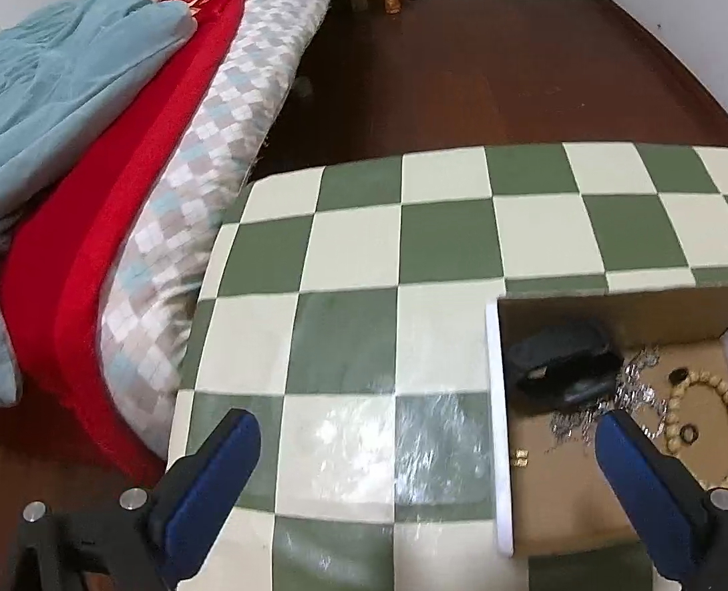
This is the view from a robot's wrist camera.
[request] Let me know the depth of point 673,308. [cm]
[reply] 18 cm
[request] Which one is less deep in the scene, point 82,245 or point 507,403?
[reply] Point 507,403
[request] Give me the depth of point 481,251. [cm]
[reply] 28 cm
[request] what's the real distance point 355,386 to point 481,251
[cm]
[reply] 13 cm
